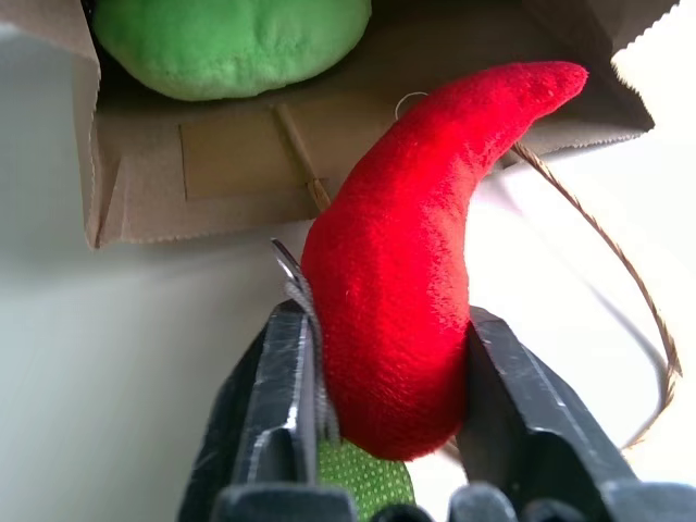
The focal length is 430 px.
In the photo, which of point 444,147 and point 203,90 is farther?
point 203,90

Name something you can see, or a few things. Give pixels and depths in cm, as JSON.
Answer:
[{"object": "red chili pepper", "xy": [402, 295], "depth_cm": 7.5}, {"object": "green stem", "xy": [364, 479], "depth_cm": 8.5}]

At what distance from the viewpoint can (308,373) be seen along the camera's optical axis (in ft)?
0.23

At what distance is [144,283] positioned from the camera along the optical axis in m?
0.13

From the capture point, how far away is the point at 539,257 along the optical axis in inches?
5.55

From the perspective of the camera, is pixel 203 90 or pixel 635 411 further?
pixel 203 90

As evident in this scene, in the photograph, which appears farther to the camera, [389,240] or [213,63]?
[213,63]

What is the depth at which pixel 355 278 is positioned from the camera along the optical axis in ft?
0.26

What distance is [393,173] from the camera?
9.3 cm

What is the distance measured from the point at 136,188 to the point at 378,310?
0.375 feet

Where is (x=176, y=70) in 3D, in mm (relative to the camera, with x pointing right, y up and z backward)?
(-59, 67, -150)

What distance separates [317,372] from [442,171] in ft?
0.17

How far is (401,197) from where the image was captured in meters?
0.09

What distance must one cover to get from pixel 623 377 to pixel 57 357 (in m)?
0.16

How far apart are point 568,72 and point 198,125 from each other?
0.13 meters

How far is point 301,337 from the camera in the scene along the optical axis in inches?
2.83

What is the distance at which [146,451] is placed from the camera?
4.20 inches

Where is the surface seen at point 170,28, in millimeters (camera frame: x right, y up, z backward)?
(-58, 78, -142)
